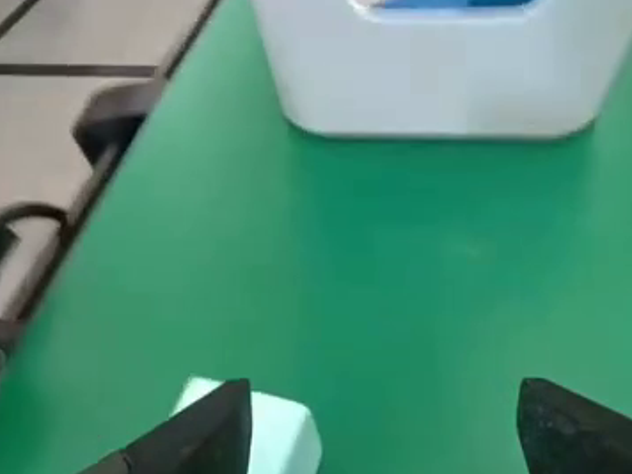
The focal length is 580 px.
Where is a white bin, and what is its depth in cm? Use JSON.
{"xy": [432, 70], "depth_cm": 18.4}
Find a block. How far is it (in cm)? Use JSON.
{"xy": [274, 469], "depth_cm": 13.1}
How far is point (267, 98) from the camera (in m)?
0.258
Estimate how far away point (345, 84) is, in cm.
19.4
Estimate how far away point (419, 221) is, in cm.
20.4
